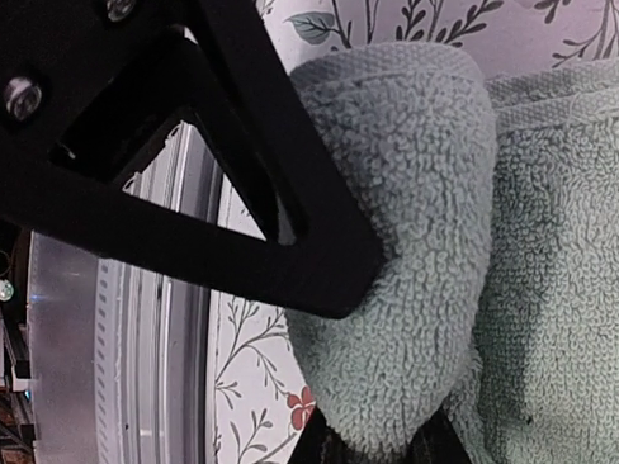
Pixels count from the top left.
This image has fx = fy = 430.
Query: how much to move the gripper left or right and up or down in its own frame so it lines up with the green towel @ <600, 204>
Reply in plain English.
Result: To center the green towel @ <600, 204> on the tool axis, the gripper moves 5.1 cm right and 4.5 cm up.
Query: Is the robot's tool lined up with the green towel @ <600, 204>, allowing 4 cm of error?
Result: Nope
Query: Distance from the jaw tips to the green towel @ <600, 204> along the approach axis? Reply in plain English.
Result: In the pointing direction, the distance still to close between the jaws and the green towel @ <600, 204> is 1.8 cm.
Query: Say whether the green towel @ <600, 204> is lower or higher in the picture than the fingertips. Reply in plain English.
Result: The green towel @ <600, 204> is higher in the picture.
